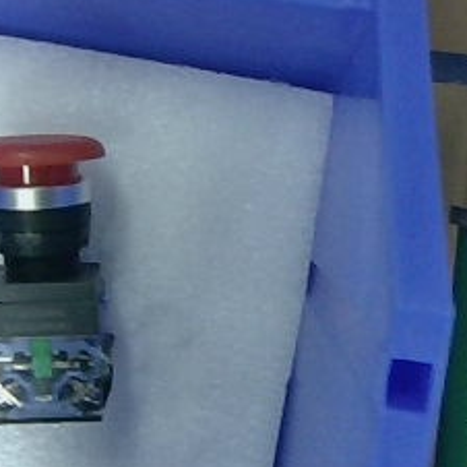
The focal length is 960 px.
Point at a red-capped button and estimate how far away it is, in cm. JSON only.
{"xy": [25, 160], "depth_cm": 24.8}
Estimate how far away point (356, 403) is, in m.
0.204
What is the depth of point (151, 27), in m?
0.274
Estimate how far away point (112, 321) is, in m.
0.292
